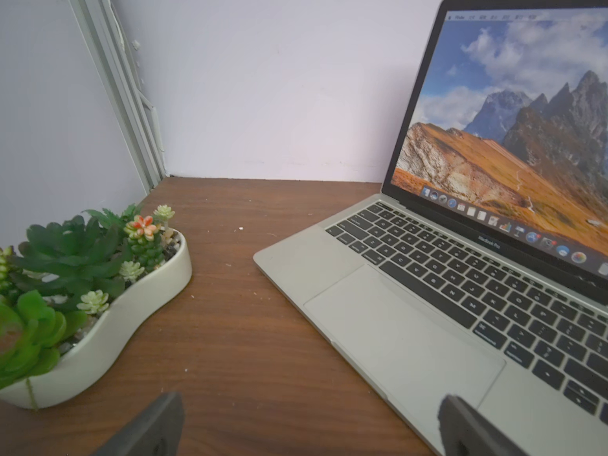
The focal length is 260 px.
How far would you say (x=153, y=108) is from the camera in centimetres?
48.2

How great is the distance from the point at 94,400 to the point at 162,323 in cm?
7.1

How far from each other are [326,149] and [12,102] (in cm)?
40.2

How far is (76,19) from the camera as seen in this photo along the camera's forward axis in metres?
0.370

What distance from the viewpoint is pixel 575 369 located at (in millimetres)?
193

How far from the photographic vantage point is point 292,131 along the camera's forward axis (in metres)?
0.487

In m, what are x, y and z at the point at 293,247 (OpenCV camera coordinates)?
(-0.013, 0.024, 0.330)

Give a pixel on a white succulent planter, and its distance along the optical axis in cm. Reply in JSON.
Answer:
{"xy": [114, 320], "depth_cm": 20.9}

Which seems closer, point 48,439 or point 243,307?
point 48,439

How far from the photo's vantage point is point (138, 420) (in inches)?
2.96

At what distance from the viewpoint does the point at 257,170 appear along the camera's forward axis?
0.526m

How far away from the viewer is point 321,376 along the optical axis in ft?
0.661

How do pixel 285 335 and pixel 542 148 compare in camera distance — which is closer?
pixel 285 335

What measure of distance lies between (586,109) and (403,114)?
0.778ft

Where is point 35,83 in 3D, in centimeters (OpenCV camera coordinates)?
(-30.7, -15.4, 32.0)

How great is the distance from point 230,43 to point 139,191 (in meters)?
0.279

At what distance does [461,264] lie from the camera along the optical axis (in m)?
0.296

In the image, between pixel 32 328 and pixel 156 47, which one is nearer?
pixel 32 328
